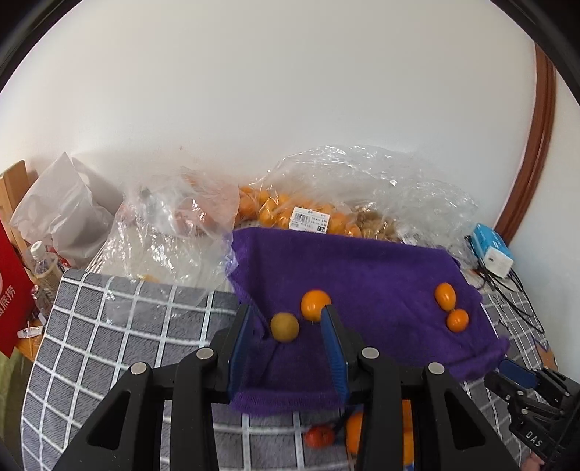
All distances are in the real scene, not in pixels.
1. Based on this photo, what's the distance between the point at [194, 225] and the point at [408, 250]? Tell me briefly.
I'd say 30.7 cm.
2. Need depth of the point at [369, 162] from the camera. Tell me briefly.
33.8 cm or so.
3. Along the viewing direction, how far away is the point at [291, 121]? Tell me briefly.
I'd say 35.7 cm.
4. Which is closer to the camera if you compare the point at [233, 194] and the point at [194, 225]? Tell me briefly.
The point at [194, 225], it seems.
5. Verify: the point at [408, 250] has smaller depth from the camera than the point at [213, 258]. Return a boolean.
false
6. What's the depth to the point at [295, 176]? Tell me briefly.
I'd say 35.6 cm.
